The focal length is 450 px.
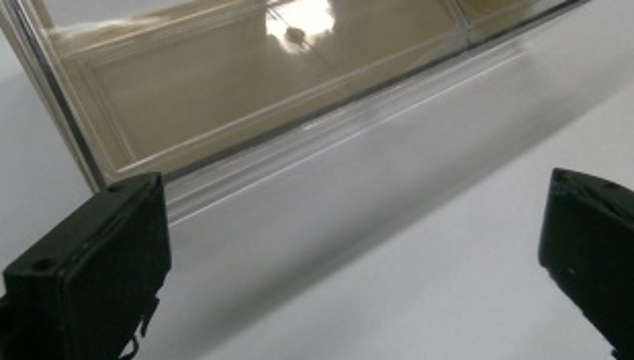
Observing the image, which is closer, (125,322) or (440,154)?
(125,322)

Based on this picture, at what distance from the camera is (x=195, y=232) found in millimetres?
194

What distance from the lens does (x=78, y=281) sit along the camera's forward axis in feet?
0.206

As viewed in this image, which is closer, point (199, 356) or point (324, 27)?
point (199, 356)

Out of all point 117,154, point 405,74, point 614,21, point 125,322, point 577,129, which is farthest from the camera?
point 614,21

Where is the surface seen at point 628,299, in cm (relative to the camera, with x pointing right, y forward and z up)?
(5.1, 7.4, -2.0)

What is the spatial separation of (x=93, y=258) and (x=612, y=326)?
8.6 cm

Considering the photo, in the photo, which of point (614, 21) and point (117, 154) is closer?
point (117, 154)

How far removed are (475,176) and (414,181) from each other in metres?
0.032

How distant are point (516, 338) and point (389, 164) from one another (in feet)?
0.308

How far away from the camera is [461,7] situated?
30.2 cm

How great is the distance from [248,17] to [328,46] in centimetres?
5.4

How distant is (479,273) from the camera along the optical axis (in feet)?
0.631

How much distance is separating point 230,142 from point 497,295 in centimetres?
13.2

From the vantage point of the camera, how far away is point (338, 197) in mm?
210

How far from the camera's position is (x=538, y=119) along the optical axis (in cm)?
24.9

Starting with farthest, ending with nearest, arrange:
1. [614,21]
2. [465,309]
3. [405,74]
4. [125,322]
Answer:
[614,21], [465,309], [405,74], [125,322]

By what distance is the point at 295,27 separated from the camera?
275 millimetres

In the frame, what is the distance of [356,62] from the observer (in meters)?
0.263

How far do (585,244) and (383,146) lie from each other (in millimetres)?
152

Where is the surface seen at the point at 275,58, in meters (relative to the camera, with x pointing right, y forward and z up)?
(-0.025, 0.259, 0.072)

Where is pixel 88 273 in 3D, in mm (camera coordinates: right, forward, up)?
(-34, 65, -14)

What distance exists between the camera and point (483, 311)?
0.182 meters
